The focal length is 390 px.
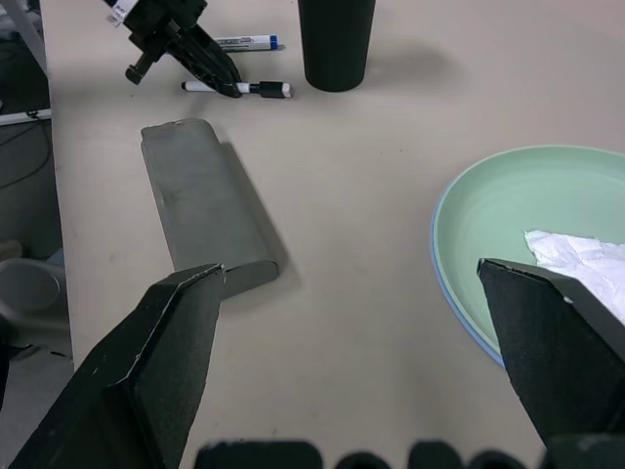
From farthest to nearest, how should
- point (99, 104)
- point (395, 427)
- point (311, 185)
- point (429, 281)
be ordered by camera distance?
point (99, 104) > point (311, 185) > point (429, 281) > point (395, 427)

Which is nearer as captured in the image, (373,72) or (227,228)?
(227,228)

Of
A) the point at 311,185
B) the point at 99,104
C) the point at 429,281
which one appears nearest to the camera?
the point at 429,281

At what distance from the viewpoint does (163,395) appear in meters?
0.067

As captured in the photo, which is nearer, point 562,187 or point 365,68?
point 562,187

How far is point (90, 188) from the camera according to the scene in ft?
1.087

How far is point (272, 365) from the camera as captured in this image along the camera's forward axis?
0.743 ft

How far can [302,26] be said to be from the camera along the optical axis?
0.342 metres

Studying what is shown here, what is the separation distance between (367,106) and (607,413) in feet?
1.116

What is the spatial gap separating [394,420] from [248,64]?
0.373 meters

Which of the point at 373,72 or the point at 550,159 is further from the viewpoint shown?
the point at 373,72

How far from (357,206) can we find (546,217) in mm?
132

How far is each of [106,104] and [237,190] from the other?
0.679 ft

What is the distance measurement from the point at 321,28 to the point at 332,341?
0.262m

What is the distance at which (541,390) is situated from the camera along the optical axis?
76 mm

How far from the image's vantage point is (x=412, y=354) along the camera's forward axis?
225 mm

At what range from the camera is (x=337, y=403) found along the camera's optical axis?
0.213m

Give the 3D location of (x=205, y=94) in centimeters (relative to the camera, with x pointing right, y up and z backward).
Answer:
(-10.5, 14.5, -39.4)

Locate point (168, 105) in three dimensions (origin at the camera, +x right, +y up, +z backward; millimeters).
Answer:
(-140, 132, -387)

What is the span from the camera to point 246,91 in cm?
38.5

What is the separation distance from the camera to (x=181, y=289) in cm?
7.8

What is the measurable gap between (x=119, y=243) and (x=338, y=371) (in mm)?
191

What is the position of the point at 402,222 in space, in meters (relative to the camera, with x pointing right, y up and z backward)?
(0.070, 0.010, -0.286)
